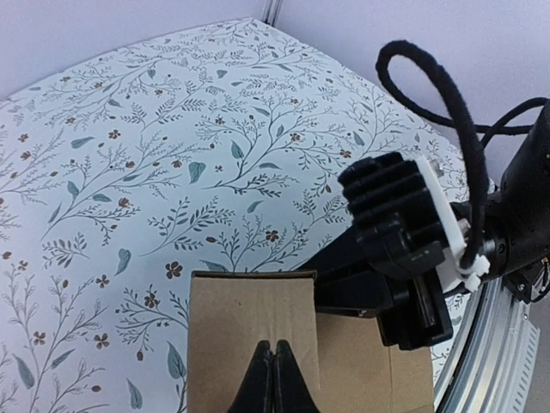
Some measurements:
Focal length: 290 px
**Question:** Compute the depth of point column 337, row 233 in camera coordinates. In millimetres, please. Answer in a sentence.
**Answer:** From the viewpoint of this photo, point column 337, row 233 is 321 mm away.

**Question:** What distance separates point column 94, row 94 from the camera in millimetres? Tell me briefly.
**Answer:** The depth of point column 94, row 94 is 370 mm.

**Question:** What's the depth to point column 130, row 167 in millimetres? Answer in a sentence.
**Answer:** Relative to the camera, point column 130, row 167 sits at a depth of 309 mm.

**Question:** What is the range offset of point column 98, row 57 behind point column 94, row 328 in millimetres? Answer in a sentence.
**Answer:** Behind point column 94, row 328, at a greater camera distance, sits point column 98, row 57, by 228 mm.

